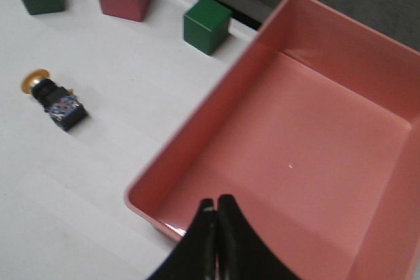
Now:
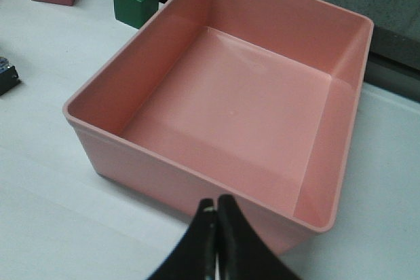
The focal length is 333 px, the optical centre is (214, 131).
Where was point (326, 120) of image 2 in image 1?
[397, 192]
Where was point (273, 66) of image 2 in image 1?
[346, 107]
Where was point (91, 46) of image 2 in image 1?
[156, 73]
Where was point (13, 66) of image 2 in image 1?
[81, 104]
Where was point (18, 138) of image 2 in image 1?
[85, 178]
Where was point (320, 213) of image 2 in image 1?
out of view
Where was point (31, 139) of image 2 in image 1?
[96, 181]
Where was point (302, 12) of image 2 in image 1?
[390, 59]
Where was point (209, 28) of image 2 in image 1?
[282, 55]
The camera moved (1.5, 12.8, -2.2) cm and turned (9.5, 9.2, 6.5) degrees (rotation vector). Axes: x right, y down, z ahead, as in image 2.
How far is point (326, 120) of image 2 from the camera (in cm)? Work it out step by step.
Match in image 1: (397, 192)
Lens distortion: small
Without the rotation = (397, 192) rotated by (-9.5, -9.2, -6.5) degrees = (346, 227)
Shift in y = 227 - 120 = 107 px
Pixels from centre = 227 - 131 = 96 px
Depth = (focal length · move down - pixels from centre · move ahead) / shift = (333 · 12.8 - 96 · (-2.2)) / 107 = (4262.4 - (-211.2)) / 107 = 4473.6 / 107 = 41.8 cm
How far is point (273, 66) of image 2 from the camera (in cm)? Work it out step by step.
Match in image 1: (346, 107)
Lens distortion: small
Without the rotation = (346, 107) rotated by (-9.5, -9.2, -6.5) degrees = (287, 151)
Shift in y = 151 - 66 = 85 px
Pixels from centre = 151 - 131 = 20 px
Depth = (focal length · move down - pixels from centre · move ahead) / shift = (333 · 12.8 - 20 · (-2.2)) / 85 = (4262.4 - (-44)) / 85 = 4306.4 / 85 = 50.7 cm
